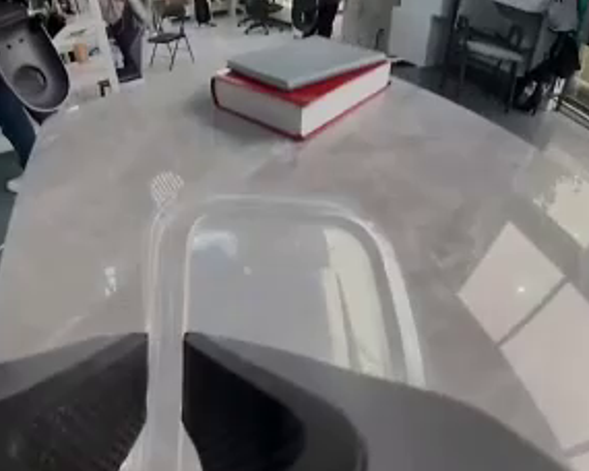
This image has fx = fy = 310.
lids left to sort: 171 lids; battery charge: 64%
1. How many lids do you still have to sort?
I still have 171 lids to sort.
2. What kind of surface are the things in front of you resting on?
They are resting on a shiny grey tabletop with a marbled look.
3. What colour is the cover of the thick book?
Red
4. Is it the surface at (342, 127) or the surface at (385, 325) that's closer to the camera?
The closer one is the surface at (385, 325).
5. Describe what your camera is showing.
My dark gripper jaws are at the edge of a clear plastic lid or tray on a shiny grey table, with a thick book and a thinner grey item stacked farther back.
